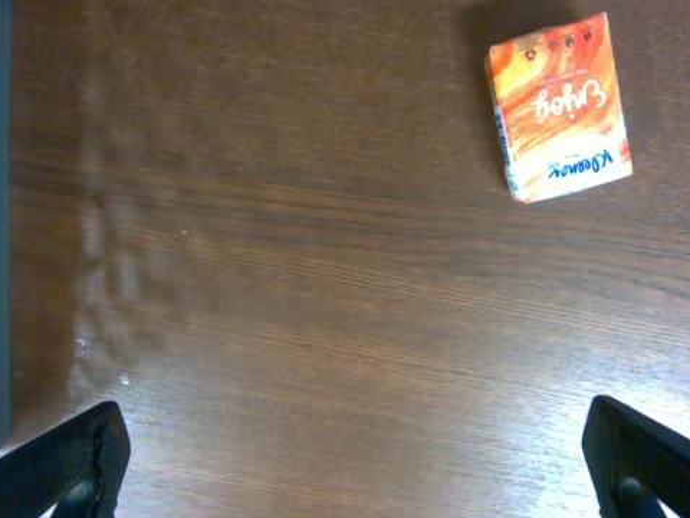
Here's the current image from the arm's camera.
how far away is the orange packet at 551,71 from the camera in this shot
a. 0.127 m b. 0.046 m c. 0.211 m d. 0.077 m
c
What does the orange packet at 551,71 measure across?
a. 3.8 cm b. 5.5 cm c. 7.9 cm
b
